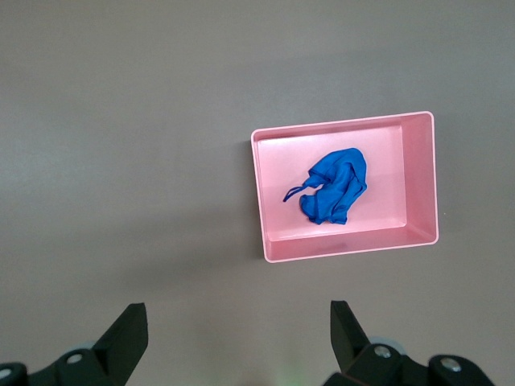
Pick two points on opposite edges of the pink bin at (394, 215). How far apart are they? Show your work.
True size ≈ 34.4 cm
Opposite edges: (258, 196), (434, 177)
Size in the image = √((434 − 258)² + (196 − 177)²) = 177 px
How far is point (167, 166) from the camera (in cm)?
65.3
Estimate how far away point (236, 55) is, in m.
0.623
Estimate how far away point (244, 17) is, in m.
0.613
